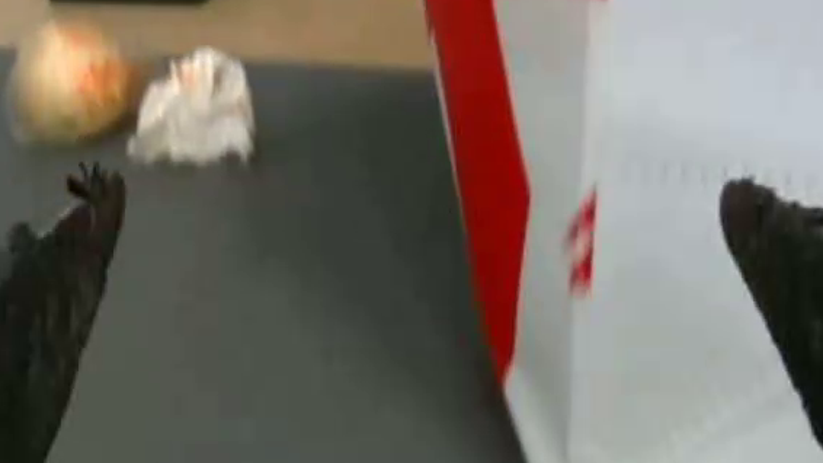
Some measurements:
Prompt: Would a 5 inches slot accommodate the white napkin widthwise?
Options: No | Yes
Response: Yes

